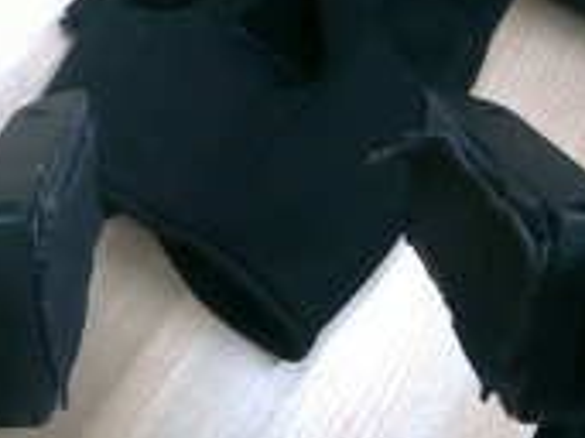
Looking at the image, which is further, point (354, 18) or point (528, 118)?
point (528, 118)

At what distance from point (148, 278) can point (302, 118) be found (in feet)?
0.17

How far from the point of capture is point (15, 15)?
18.2cm

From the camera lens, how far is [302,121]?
176 millimetres

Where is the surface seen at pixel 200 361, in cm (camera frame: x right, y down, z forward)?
(-2.2, 3.3, 17.4)

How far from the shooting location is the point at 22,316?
0.251 feet

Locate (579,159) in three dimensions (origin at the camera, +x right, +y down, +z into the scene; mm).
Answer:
(83, -18, 229)

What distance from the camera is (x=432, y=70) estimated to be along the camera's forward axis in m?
0.20

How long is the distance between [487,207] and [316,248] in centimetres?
8.8

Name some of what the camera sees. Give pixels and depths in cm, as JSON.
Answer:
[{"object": "black cloth", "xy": [285, 97], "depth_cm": 17.6}]

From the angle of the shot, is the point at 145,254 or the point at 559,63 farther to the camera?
the point at 559,63

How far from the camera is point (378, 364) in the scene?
189mm

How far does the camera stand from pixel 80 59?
17.2 centimetres

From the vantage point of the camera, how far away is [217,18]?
0.18 m

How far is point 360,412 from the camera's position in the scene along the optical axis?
7.23 inches

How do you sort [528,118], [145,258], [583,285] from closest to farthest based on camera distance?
[583,285], [145,258], [528,118]

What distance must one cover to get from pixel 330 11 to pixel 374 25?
0.01 meters

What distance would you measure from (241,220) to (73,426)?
0.06m
